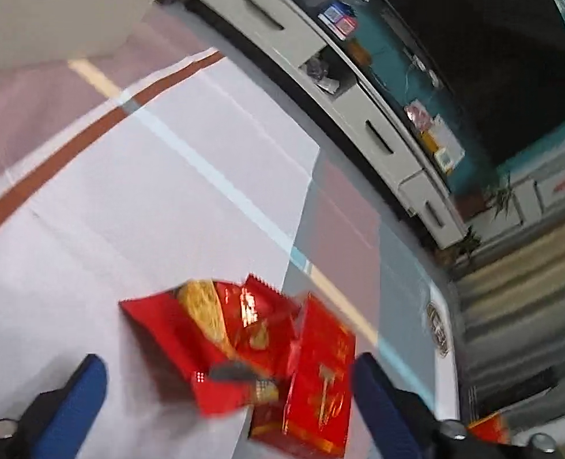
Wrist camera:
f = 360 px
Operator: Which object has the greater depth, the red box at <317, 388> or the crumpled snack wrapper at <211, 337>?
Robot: The red box is the farther one.
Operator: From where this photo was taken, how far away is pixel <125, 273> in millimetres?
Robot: Somewhere near 149 mm.
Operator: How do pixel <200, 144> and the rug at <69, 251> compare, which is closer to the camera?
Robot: I'd say the rug at <69, 251>.
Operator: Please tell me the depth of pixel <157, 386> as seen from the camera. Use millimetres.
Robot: The depth is 134 mm.
